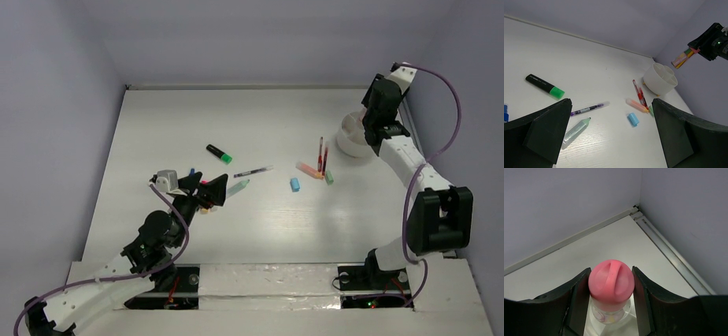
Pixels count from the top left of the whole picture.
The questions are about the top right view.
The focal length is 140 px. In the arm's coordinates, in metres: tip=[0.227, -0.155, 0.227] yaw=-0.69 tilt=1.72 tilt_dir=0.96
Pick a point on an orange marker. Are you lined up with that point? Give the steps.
Orange marker: pixel (636, 105)
Spot straight below the gripper: (561, 165)
Gap right in the image ≈ 0.208 m
Gap up in the image ≈ 0.239 m
Image right, in the arm's axes = (cos(yaw), sin(yaw)) = (cos(-0.69), sin(-0.69)) = (0.771, -0.637)
Image up, in the arm's axes = (-sin(yaw), cos(yaw)) = (0.637, 0.771)
Move = gap right × image right + gap up × image up = 0.208 × (0.771, -0.637) + 0.239 × (0.637, 0.771) = (0.313, 0.052) m
New position = tip + move = (0.227, -0.155) + (0.313, 0.052) = (0.540, -0.103) m
Distance to move = √(0.313² + 0.052²) = 0.317 m
Lined up (within 0.02 m)? 0.317 ≥ 0.02, so no
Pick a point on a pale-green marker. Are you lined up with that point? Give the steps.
Pale-green marker: pixel (575, 128)
Spot straight below the gripper: (561, 165)
Gap right in the image ≈ 0.008 m
Gap up in the image ≈ 0.082 m
Image right, in the arm's axes = (cos(yaw), sin(yaw)) = (cos(-0.69), sin(-0.69)) = (0.771, -0.637)
Image up, in the arm's axes = (-sin(yaw), cos(yaw)) = (0.637, 0.771)
Move = gap right × image right + gap up × image up = 0.008 × (0.771, -0.637) + 0.082 × (0.637, 0.771) = (0.058, 0.058) m
New position = tip + move = (0.227, -0.155) + (0.058, 0.058) = (0.285, -0.097) m
Distance to move = √(0.058² + 0.058²) = 0.082 m
Lined up (within 0.02 m)? 0.082 ≥ 0.02, so no
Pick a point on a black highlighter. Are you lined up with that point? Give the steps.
Black highlighter: pixel (544, 85)
Spot straight below the gripper: (561, 165)
Gap right in the image ≈ -0.103 m
Gap up in the image ≈ 0.175 m
Image right, in the arm's axes = (cos(yaw), sin(yaw)) = (cos(-0.69), sin(-0.69)) = (0.771, -0.637)
Image up, in the arm's axes = (-sin(yaw), cos(yaw)) = (0.637, 0.771)
Move = gap right × image right + gap up × image up = -0.103 × (0.771, -0.637) + 0.175 × (0.637, 0.771) = (0.032, 0.201) m
New position = tip + move = (0.227, -0.155) + (0.032, 0.201) = (0.259, 0.046) m
Distance to move = √(0.032² + 0.201²) = 0.204 m
Lined up (within 0.02 m)? 0.204 ≥ 0.02, so no
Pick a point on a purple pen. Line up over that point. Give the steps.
Purple pen: pixel (589, 109)
Spot straight below the gripper: (561, 165)
Gap right in the image ≈ 0.032 m
Gap up in the image ≈ 0.152 m
Image right, in the arm's axes = (cos(yaw), sin(yaw)) = (cos(-0.69), sin(-0.69)) = (0.771, -0.637)
Image up, in the arm's axes = (-sin(yaw), cos(yaw)) = (0.637, 0.771)
Move = gap right × image right + gap up × image up = 0.032 × (0.771, -0.637) + 0.152 × (0.637, 0.771) = (0.121, 0.097) m
New position = tip + move = (0.227, -0.155) + (0.121, 0.097) = (0.348, -0.058) m
Distance to move = √(0.121² + 0.097²) = 0.155 m
Lined up already (within 0.02 m)? 0.155 ≥ 0.02, so no
